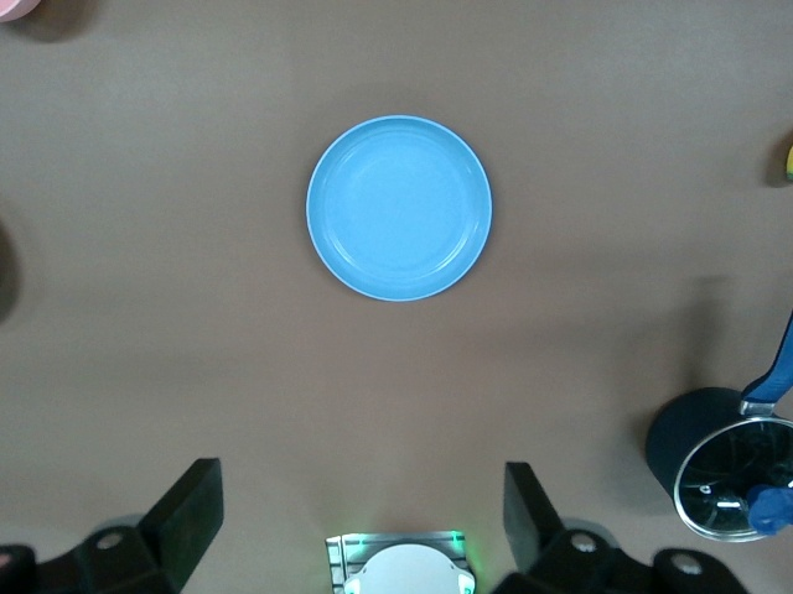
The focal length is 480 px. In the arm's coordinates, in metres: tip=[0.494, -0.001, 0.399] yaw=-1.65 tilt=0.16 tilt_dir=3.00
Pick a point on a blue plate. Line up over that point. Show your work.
Blue plate: pixel (398, 204)
Where the gripper would land: (389, 255)
Error right in the picture ≈ 0.010 m
Error up in the picture ≈ 0.056 m
Picture right, in the arm's axes = (cos(yaw), sin(yaw)) = (cos(-1.65), sin(-1.65)) = (-0.079, -0.997)
Picture up, in the arm's axes = (-sin(yaw), cos(yaw)) = (0.997, -0.079)
Move = error right × picture right + error up × picture up = 0.010 × (-0.079, -0.997) + 0.056 × (0.997, -0.079) = (0.055, -0.014) m
Goal = tip + move = (0.494, -0.001) + (0.055, -0.014) = (0.549, -0.015) m
Distance to move = √(0.055² + (-0.014)²) = 0.057 m
Lined up already (within 0.02 m)? 0.057 ≥ 0.02, so no
